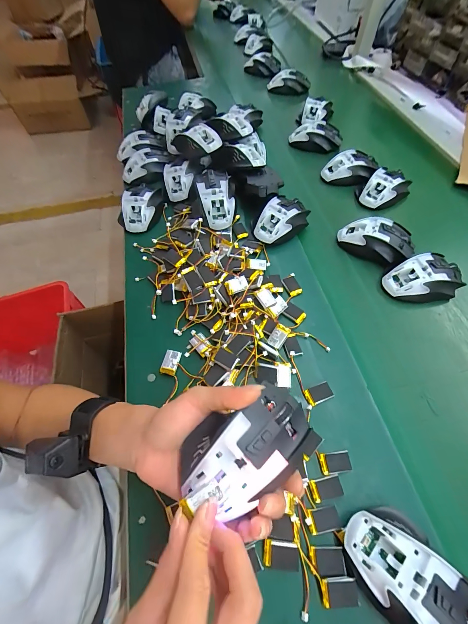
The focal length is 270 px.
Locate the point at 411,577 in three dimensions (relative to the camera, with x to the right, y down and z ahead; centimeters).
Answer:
(14.5, 21.7, 22.4)

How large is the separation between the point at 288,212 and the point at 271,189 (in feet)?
0.180

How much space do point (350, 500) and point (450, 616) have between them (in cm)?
9.4

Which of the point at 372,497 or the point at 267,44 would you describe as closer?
the point at 372,497

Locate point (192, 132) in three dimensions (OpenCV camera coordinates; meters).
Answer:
(-0.079, -0.340, 0.521)

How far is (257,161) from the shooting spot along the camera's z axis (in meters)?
0.515

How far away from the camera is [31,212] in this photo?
6.409 ft

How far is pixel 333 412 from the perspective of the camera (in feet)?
1.066

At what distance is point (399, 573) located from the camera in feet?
0.745

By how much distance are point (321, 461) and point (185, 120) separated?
661 millimetres

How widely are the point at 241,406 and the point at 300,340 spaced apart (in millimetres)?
189

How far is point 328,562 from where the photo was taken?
0.835ft

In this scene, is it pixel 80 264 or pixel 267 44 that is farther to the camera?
pixel 80 264

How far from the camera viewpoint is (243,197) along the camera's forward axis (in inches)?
20.05

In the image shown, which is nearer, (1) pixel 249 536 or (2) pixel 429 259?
(1) pixel 249 536

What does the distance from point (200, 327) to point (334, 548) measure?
0.278 meters

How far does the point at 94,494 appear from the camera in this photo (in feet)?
1.133

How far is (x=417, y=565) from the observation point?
0.227m

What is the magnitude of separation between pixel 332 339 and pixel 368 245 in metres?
0.182

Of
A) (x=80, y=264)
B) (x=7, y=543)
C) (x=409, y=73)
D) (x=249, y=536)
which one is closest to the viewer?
(x=249, y=536)

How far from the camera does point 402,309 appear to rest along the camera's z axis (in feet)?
1.387

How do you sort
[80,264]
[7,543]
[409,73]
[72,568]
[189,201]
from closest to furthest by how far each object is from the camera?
1. [7,543]
2. [72,568]
3. [189,201]
4. [409,73]
5. [80,264]

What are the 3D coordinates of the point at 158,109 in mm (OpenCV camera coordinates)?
(-172, -461, 623)
